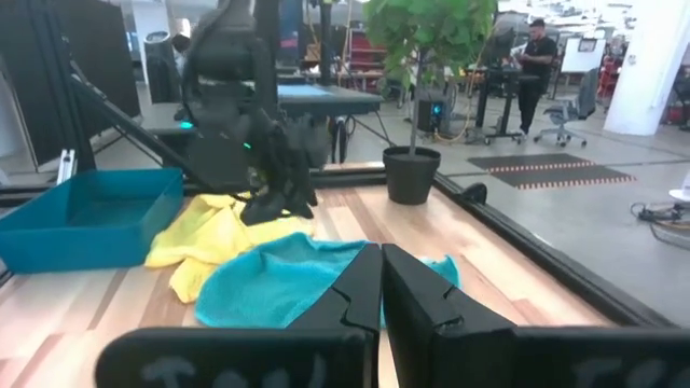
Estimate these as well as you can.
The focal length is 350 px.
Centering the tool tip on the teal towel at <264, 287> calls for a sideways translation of 0.114 m left.
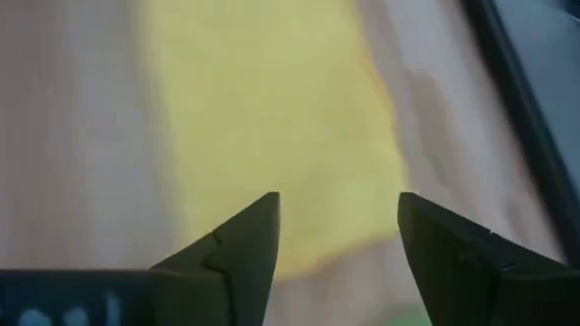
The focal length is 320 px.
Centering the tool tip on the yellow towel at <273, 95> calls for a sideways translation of 0.033 m left.
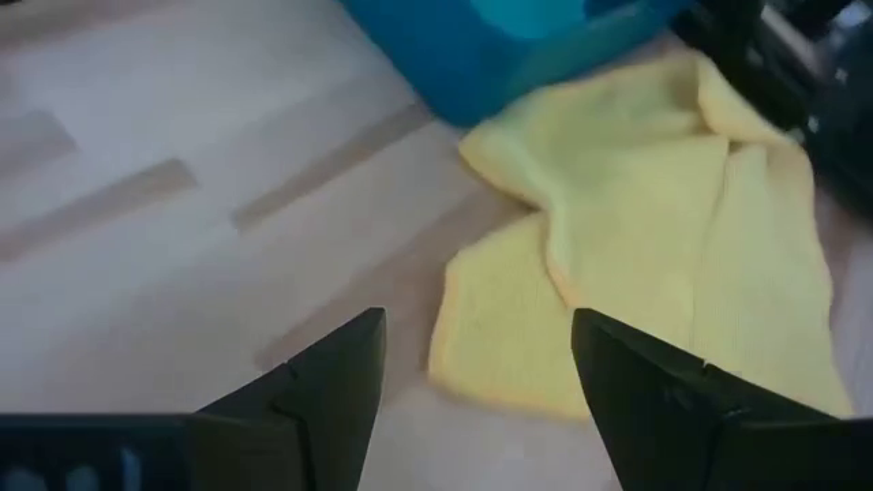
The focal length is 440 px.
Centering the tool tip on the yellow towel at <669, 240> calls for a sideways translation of 0.114 m right.
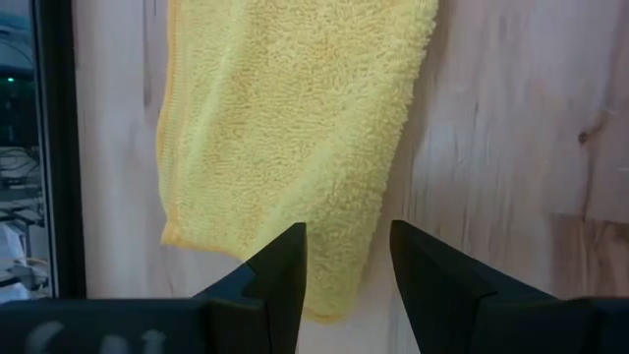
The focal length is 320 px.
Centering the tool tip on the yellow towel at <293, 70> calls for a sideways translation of 0.020 m left.
